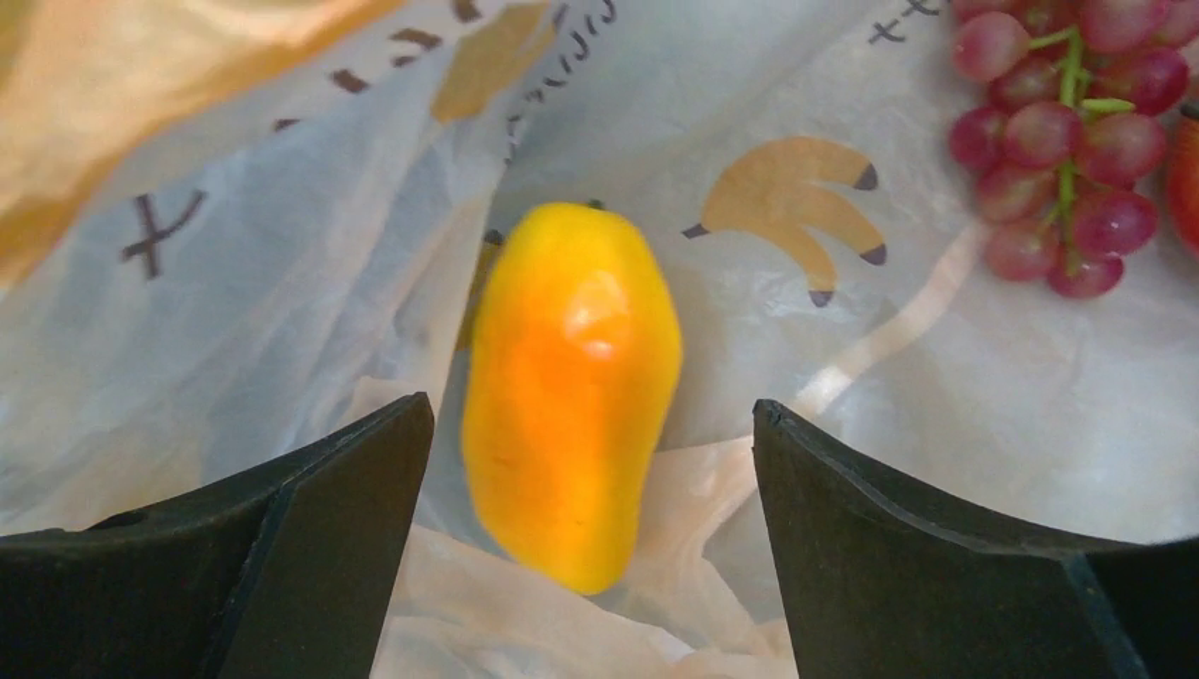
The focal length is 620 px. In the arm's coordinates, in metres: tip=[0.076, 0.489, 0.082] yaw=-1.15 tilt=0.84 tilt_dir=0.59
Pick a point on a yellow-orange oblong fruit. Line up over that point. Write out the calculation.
Yellow-orange oblong fruit: pixel (576, 354)
Spot straight below the gripper: (610, 397)
Gap right in the image ≈ -0.010 m
Gap up in the image ≈ 0.013 m
Image right, in the arm's axes = (cos(yaw), sin(yaw)) = (cos(-1.15), sin(-1.15)) = (0.408, -0.913)
Image up, in the arm's axes = (-sin(yaw), cos(yaw)) = (0.913, 0.408)
Move = gap right · image right + gap up · image up = -0.010 · (0.408, -0.913) + 0.013 · (0.913, 0.408) = (0.008, 0.014) m
Target = tip + move = (0.076, 0.489) + (0.008, 0.014) = (0.084, 0.503) m
Distance to move = √(0.008² + 0.014²) = 0.016 m
Lined up before moving (within 0.02 m)? 0.016 < 0.02, so yes
